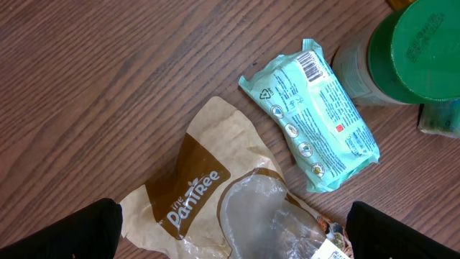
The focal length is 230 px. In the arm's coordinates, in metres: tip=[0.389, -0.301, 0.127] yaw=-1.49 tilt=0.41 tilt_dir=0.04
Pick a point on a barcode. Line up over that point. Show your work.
Barcode: pixel (307, 60)
Spot straight below the gripper: (227, 165)
Error right in the picture ~ 0.068 m
Error up in the picture ~ 0.090 m
Picture right, in the arm's axes = (cos(yaw), sin(yaw)) = (cos(-1.49), sin(-1.49)) = (0.081, -0.997)
Picture up, in the arm's axes = (-sin(yaw), cos(yaw)) = (0.997, 0.081)
Move = error right * picture right + error up * picture up = 0.068 * (0.081, -0.997) + 0.090 * (0.997, 0.081) = (0.095, -0.061) m
Goal = tip + move = (0.389, -0.301) + (0.095, -0.061) = (0.484, -0.362) m
Length of the move = sqrt(0.095**2 + (-0.061)**2) = 0.113 m
Lined up before the move (within 0.02 m)? 0.113 >= 0.02, so no
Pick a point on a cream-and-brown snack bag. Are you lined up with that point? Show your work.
Cream-and-brown snack bag: pixel (223, 211)
Spot straight below the gripper: (227, 165)
Error right in the picture ~ -0.004 m
Error up in the picture ~ -0.044 m
Picture right, in the arm's axes = (cos(yaw), sin(yaw)) = (cos(-1.49), sin(-1.49)) = (0.081, -0.997)
Picture up, in the arm's axes = (-sin(yaw), cos(yaw)) = (0.997, 0.081)
Move = error right * picture right + error up * picture up = -0.004 * (0.081, -0.997) + (-0.044) * (0.997, 0.081) = (-0.044, 0.000) m
Goal = tip + move = (0.389, -0.301) + (-0.044, 0.000) = (0.345, -0.301) m
Length of the move = sqrt((-0.044)**2 + 0.000**2) = 0.044 m
Lined up (within 0.02 m)? 0.044 >= 0.02, so no
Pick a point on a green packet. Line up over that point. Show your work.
Green packet: pixel (296, 90)
Spot straight below the gripper: (227, 165)
Error right in the picture ~ 0.058 m
Error up in the picture ~ 0.064 m
Picture right, in the arm's axes = (cos(yaw), sin(yaw)) = (cos(-1.49), sin(-1.49)) = (0.081, -0.997)
Picture up, in the arm's axes = (-sin(yaw), cos(yaw)) = (0.997, 0.081)
Move = error right * picture right + error up * picture up = 0.058 * (0.081, -0.997) + 0.064 * (0.997, 0.081) = (0.069, -0.053) m
Goal = tip + move = (0.389, -0.301) + (0.069, -0.053) = (0.458, -0.354) m
Length of the move = sqrt(0.069**2 + (-0.053)**2) = 0.087 m
Lined up before the move (within 0.02 m)? 0.087 >= 0.02, so no
